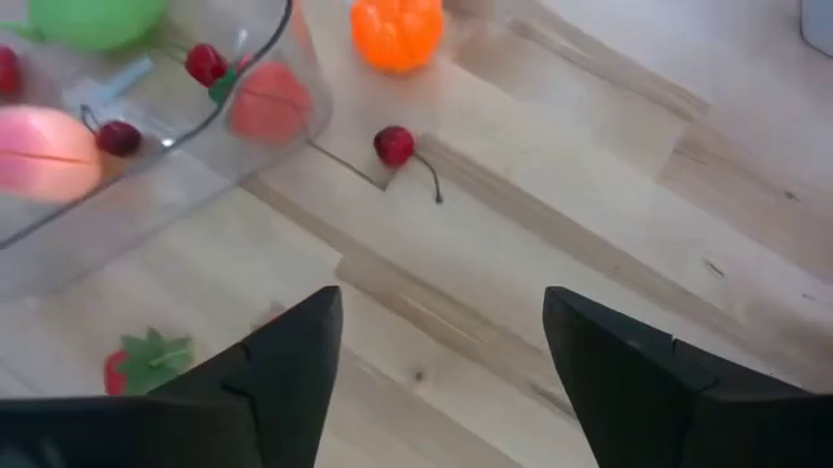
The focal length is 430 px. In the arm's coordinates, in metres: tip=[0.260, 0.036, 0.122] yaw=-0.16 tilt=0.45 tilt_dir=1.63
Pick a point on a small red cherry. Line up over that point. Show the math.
Small red cherry: pixel (206, 64)
Going straight down, the gripper lands at: (459, 284)
Gap right in the picture ≈ -0.137 m
Gap up in the picture ≈ 0.121 m
Picture right, in the arm's axes = (cos(yaw), sin(yaw)) = (cos(-0.16), sin(-0.16)) = (0.987, -0.159)
Picture up, in the arm's axes = (-sin(yaw), cos(yaw)) = (0.159, 0.987)
Move = gap right · picture right + gap up · picture up = -0.137 · (0.987, -0.159) + 0.121 · (0.159, 0.987) = (-0.116, 0.141) m
Target = tip + move = (0.260, 0.036) + (-0.116, 0.141) = (0.144, 0.177) m
Length of the move = √((-0.116)² + 0.141²) = 0.183 m
Already lined up (within 0.02 m)? 0.183 ≥ 0.02, so no
